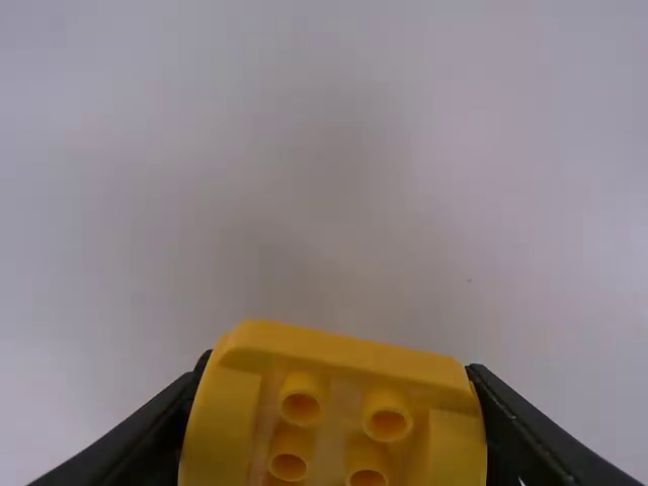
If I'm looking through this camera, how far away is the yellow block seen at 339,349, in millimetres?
81 millimetres
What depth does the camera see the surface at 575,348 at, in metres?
0.140 metres
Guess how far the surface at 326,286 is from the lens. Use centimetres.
13.9 centimetres
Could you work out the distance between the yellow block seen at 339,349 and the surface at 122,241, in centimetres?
9.8 centimetres
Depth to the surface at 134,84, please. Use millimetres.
125 millimetres
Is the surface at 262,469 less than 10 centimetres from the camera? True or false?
true
